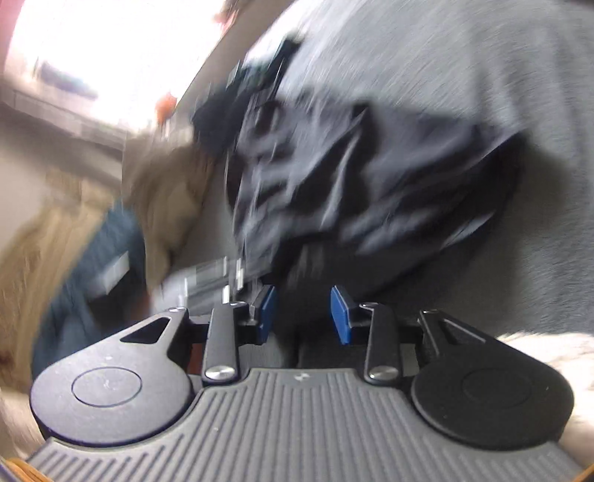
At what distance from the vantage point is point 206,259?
1.801ft

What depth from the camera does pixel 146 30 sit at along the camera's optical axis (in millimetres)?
1560

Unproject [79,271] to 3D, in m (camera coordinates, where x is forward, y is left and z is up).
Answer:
(0.875, 0.957, -0.174)

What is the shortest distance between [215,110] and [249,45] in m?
1.329

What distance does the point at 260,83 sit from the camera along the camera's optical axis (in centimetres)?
61.7

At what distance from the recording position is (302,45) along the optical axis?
597 mm

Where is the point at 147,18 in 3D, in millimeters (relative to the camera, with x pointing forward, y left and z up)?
(1480, 1289, 1746)

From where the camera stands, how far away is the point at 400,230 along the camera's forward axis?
234mm

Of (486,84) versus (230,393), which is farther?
(486,84)

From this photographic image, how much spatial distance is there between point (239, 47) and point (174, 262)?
1.552m

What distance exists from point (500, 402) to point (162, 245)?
0.817m

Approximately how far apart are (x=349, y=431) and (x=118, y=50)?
274.2 centimetres

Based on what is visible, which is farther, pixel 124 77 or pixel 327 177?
pixel 124 77

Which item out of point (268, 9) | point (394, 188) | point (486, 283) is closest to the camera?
point (486, 283)

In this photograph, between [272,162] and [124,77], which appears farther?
[124,77]

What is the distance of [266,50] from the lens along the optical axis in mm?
848

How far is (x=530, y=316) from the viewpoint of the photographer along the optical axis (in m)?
0.132

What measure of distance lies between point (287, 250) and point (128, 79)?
8.368 ft

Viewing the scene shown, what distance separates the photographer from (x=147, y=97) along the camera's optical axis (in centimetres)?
200.4

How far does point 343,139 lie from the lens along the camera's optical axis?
307 mm

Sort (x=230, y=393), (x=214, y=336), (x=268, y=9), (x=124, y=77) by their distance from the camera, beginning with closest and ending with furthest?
1. (x=230, y=393)
2. (x=214, y=336)
3. (x=268, y=9)
4. (x=124, y=77)

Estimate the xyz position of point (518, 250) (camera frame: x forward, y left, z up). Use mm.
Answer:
(151, -150, -14)

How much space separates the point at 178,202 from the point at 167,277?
245 millimetres
